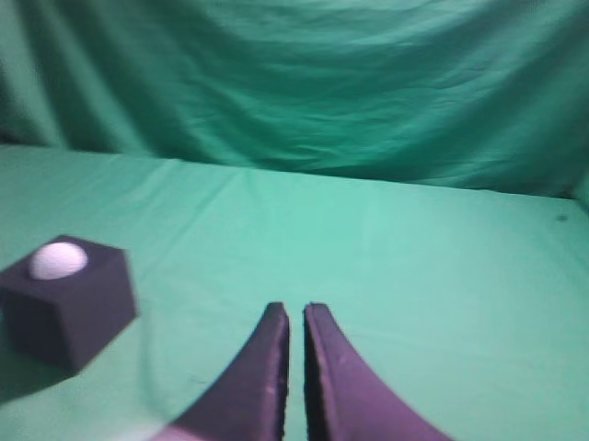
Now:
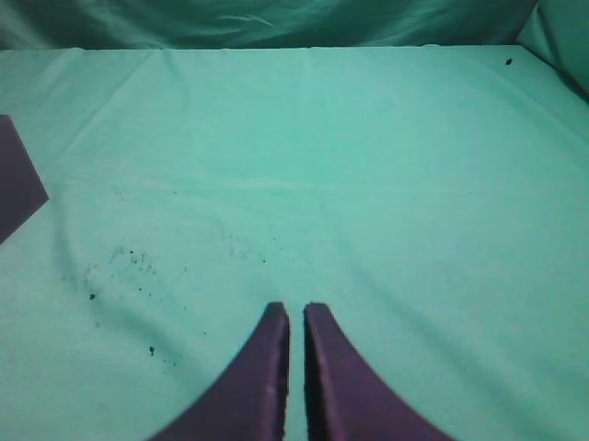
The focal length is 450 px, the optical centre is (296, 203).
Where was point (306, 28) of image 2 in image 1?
[373, 163]
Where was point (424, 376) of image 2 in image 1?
out of view
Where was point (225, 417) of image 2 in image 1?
on the gripper
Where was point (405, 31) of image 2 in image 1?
[464, 175]
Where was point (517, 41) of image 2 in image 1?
[573, 196]
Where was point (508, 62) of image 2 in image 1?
[561, 219]
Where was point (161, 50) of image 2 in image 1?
[246, 168]
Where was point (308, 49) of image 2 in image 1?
[373, 181]
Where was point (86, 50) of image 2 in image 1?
[183, 161]
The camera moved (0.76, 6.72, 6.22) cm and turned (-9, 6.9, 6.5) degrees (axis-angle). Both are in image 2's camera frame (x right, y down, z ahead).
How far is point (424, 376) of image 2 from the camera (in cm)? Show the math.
Same point in image 1: out of view, so can't triangulate
Estimated depth ≈ 24.9 cm
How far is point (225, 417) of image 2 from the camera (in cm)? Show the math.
Same point in image 1: it moves with the camera, so can't triangulate
Estimated depth ≈ 6.7 cm
